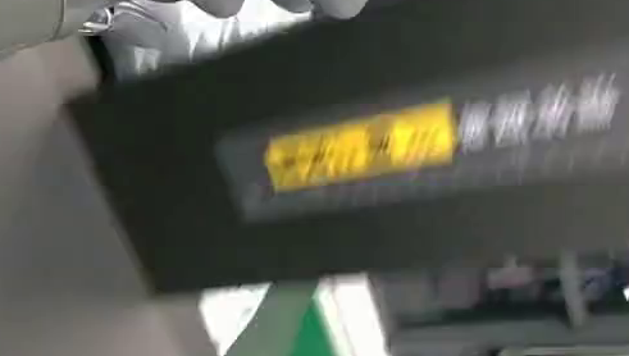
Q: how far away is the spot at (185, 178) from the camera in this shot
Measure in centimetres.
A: 34.1 cm
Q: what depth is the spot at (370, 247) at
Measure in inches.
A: 13.0 in
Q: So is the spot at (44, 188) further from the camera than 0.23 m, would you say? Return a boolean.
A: true
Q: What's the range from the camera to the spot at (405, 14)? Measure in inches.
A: 10.6 in
